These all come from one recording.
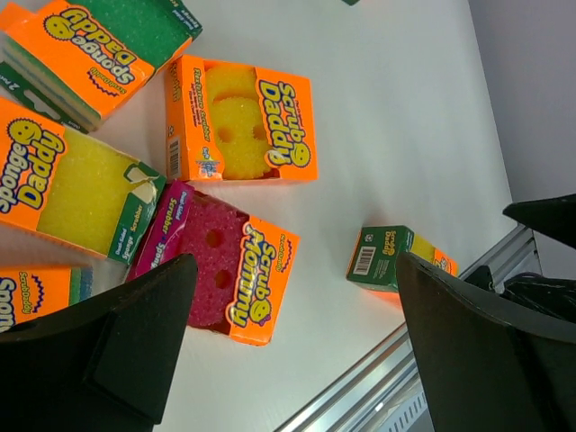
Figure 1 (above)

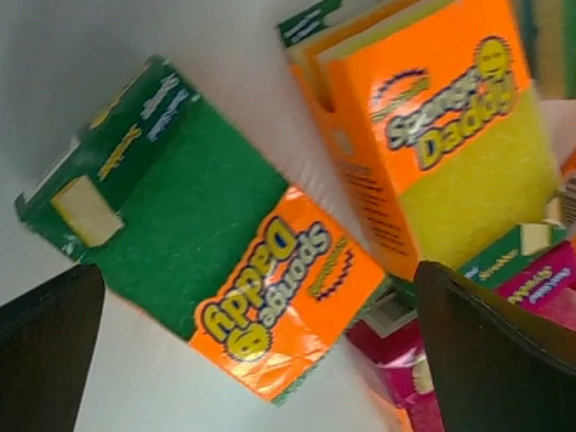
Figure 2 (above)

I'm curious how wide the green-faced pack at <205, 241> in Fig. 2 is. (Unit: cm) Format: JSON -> {"result_cm": 6.7}
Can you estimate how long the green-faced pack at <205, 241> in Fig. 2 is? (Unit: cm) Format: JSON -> {"result_cm": 12.1}
